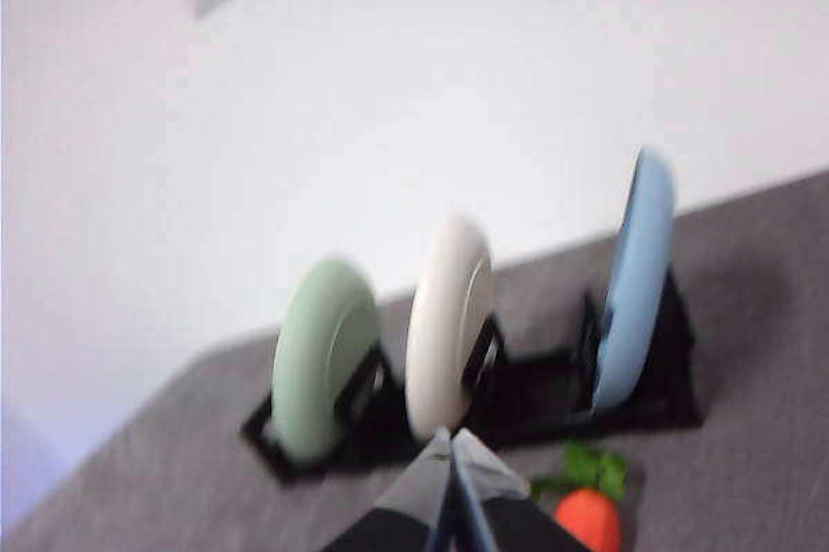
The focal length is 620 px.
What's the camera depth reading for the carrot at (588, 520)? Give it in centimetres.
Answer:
37.4
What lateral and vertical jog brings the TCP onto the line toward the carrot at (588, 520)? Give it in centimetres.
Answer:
right by 8.1, down by 17.0
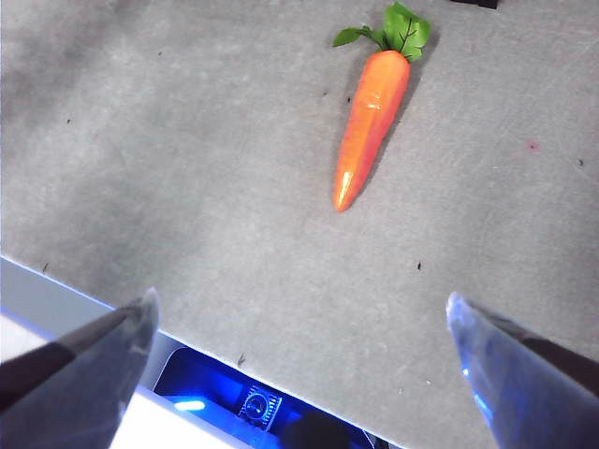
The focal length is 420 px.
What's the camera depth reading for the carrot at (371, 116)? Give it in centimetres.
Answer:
34.7
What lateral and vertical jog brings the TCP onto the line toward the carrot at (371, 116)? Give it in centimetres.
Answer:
right by 5.3, up by 2.9
